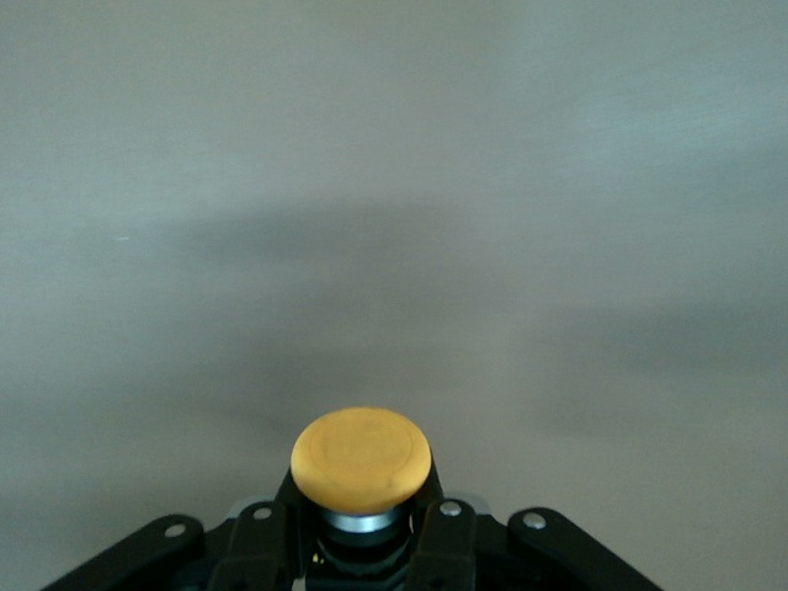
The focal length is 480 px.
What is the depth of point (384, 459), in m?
0.130
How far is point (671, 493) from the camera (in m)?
0.286
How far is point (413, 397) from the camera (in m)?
0.296
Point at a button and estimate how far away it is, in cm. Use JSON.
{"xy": [362, 458], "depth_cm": 13.0}
